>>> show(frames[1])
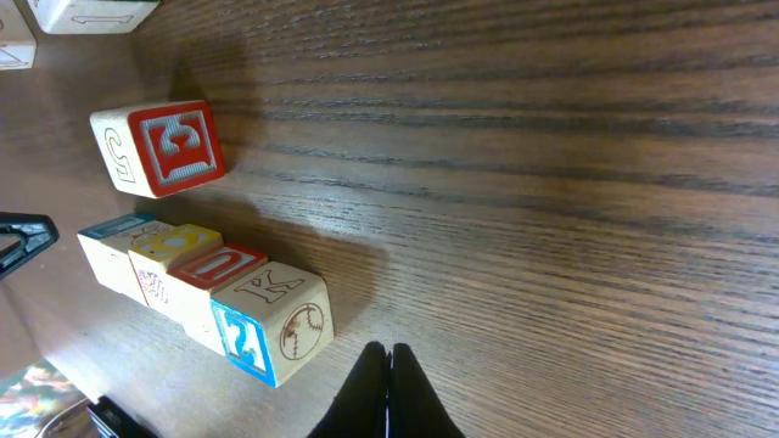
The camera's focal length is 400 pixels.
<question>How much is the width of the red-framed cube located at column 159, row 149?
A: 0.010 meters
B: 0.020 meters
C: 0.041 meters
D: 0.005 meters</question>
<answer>C</answer>
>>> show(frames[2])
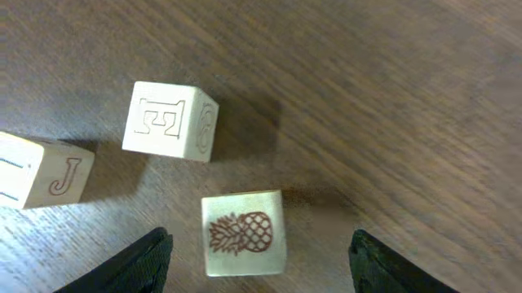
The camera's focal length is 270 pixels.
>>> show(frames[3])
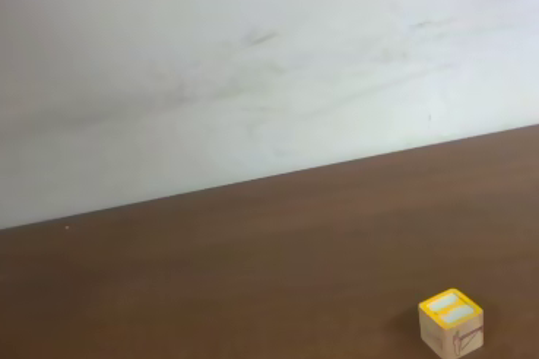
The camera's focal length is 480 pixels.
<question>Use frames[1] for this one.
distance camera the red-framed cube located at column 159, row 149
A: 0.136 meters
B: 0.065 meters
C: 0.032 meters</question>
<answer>A</answer>
